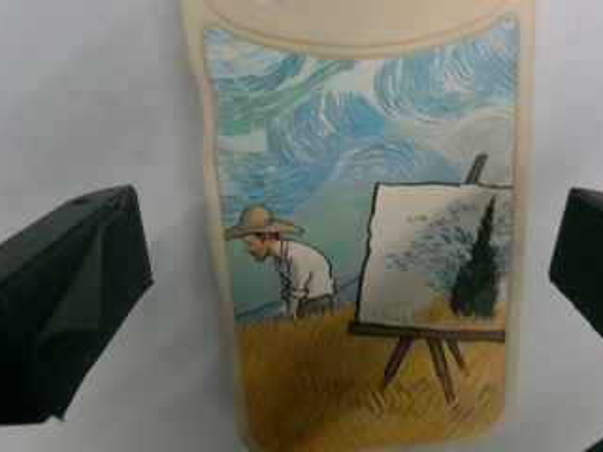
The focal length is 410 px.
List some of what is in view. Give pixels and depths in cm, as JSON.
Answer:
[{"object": "case", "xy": [360, 234], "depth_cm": 10.0}]

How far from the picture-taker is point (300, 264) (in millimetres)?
101

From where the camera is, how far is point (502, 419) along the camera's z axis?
0.114m

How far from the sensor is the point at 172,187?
0.111 meters

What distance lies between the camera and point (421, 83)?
0.306ft

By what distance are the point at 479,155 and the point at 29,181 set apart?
0.376 ft

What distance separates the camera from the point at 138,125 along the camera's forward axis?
108mm

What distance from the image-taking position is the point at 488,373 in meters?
0.109

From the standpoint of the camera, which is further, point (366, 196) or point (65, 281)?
point (366, 196)

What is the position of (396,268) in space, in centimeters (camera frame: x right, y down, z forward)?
(2.4, 1.1, 10.2)

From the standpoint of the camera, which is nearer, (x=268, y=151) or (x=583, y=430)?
(x=268, y=151)

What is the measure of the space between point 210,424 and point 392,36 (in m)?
0.118

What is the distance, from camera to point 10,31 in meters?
0.104

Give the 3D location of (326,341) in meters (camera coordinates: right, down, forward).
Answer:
(0.007, 0.030, 0.106)

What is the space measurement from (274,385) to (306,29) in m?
0.088

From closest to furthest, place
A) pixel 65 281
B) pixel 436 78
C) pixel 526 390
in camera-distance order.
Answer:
pixel 65 281, pixel 436 78, pixel 526 390

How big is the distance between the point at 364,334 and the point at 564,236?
0.053m

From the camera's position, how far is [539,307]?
0.118 meters
